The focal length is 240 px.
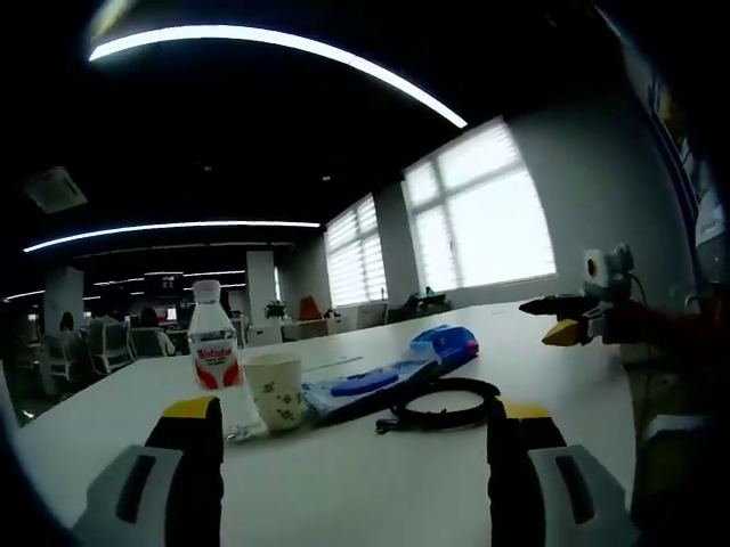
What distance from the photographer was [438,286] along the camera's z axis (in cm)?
283.8

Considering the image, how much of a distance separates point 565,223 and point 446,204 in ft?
4.76

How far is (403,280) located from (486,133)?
87.03 inches

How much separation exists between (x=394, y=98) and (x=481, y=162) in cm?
119.7

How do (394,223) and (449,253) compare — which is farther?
(394,223)

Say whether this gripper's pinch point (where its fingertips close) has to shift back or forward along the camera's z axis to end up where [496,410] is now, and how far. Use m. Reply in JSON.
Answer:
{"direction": "back", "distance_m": 0.044}

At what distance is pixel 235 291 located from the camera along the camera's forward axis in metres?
4.75

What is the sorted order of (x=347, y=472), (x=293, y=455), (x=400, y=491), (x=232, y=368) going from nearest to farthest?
(x=400, y=491)
(x=347, y=472)
(x=293, y=455)
(x=232, y=368)

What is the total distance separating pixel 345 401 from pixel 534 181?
2.53 metres

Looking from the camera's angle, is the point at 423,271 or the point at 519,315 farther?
the point at 423,271

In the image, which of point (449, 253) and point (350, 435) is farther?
point (449, 253)

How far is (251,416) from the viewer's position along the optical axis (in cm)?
22.7

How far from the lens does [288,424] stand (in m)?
0.24

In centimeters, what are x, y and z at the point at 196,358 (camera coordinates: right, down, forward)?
(-17.0, 7.2, 19.9)

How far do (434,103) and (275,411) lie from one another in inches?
102.40

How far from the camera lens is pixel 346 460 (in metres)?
0.17

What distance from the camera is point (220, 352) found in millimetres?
210

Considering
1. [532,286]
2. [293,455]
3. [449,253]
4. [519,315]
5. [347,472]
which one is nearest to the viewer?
[347,472]

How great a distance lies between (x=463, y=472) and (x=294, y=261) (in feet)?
17.95

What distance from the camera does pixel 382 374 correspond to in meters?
0.37

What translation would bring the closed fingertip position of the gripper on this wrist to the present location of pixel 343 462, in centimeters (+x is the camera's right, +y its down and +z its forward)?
(-1.4, 10.3, 4.9)

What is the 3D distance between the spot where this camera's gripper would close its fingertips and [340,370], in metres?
0.41

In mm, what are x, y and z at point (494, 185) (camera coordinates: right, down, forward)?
(1419, -1110, 2138)

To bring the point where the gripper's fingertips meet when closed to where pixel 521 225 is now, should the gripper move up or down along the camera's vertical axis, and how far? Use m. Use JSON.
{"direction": "up", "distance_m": 0.677}

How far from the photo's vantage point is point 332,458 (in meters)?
0.18

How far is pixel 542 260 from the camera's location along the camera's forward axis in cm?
180.3

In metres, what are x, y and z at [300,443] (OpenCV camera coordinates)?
(-0.065, 0.163, 0.209)
